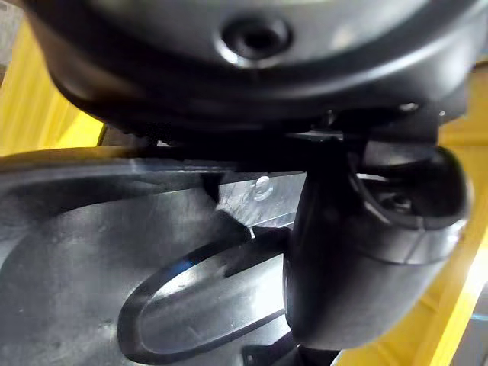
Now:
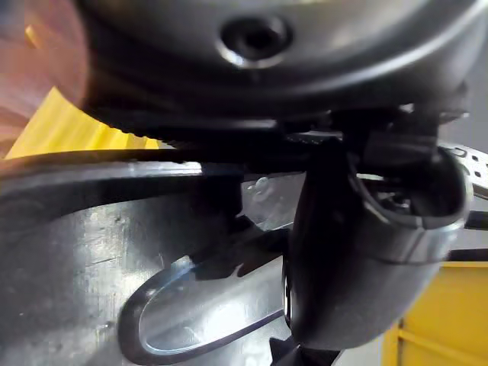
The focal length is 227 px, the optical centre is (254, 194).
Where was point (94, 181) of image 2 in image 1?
on the gripper
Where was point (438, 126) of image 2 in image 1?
on the gripper
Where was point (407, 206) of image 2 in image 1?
on the gripper
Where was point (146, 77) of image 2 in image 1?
on the gripper
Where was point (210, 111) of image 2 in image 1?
on the gripper
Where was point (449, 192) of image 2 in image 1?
on the gripper
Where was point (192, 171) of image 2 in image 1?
moved
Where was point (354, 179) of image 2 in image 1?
on the gripper
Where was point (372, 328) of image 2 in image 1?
on the gripper
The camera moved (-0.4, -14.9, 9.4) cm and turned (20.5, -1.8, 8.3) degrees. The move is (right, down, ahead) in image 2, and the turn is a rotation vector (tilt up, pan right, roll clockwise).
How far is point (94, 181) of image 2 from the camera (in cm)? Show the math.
Same point in image 1: it moves with the camera, so can't triangulate
Depth ≈ 6.1 cm
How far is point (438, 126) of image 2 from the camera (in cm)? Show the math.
Same point in image 1: it moves with the camera, so can't triangulate
Depth ≈ 5.1 cm
